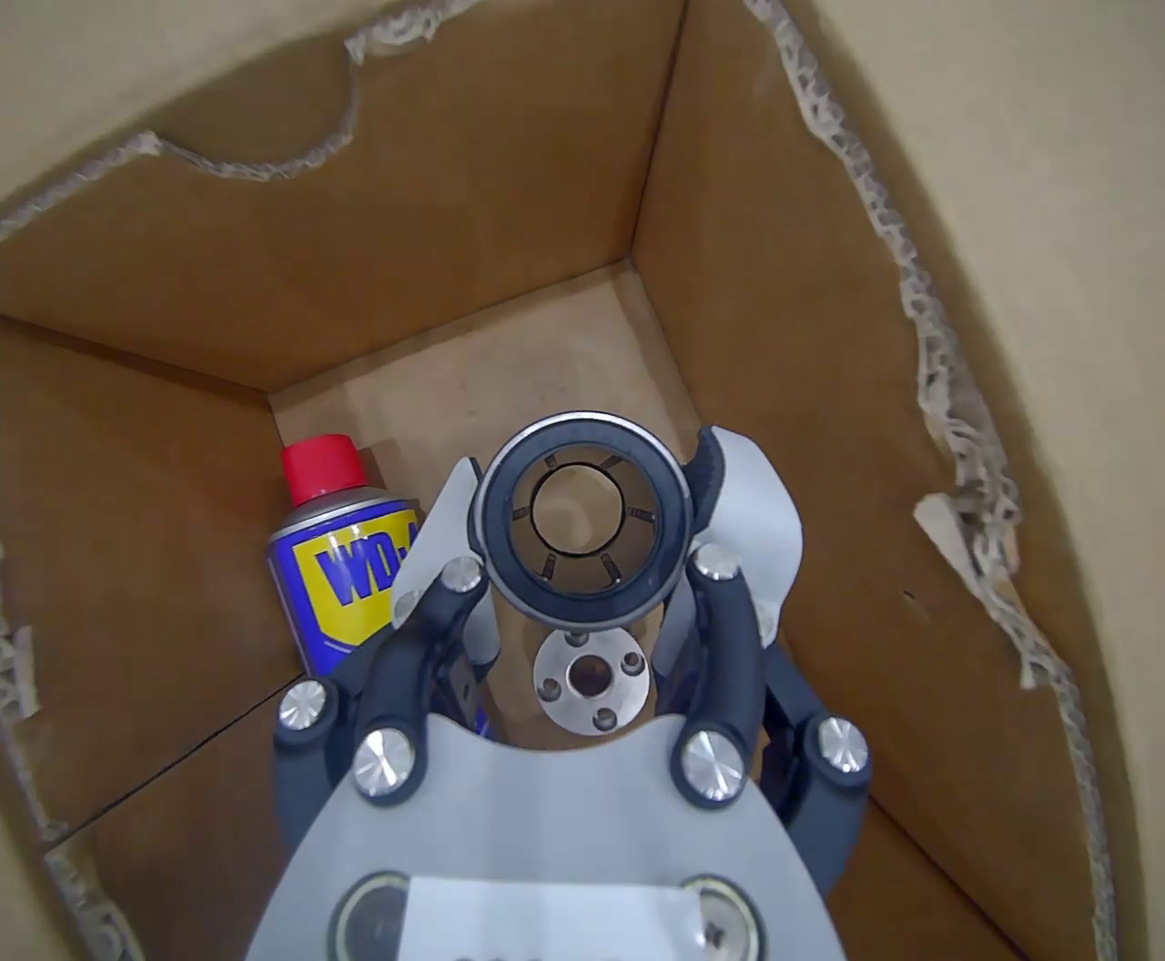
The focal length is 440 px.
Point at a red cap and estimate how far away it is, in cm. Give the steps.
Pixel: (321, 465)
Endpoints: (313, 436), (330, 492)
Size in the image = sqrt((330 - 313)**2 + (492 - 436)**2) = 59 px
True size ~ 2.7 cm
Distance from the camera = focal length * true size / size in the image = 440 * 2.7 / 59 = 20.1 cm
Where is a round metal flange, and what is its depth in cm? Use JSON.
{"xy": [584, 685], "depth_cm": 21.0}
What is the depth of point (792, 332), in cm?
12.7
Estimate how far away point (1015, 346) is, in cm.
7.6
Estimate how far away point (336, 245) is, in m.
0.146
